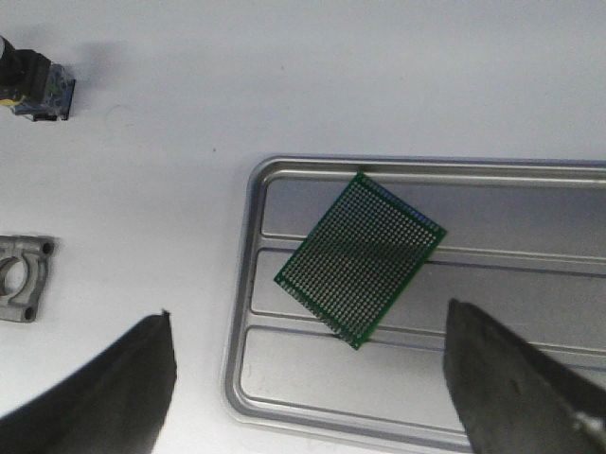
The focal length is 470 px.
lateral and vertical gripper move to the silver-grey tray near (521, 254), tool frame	Right: 10.9 centimetres; down: 3.2 centimetres
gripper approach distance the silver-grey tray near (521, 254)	12.1 centimetres
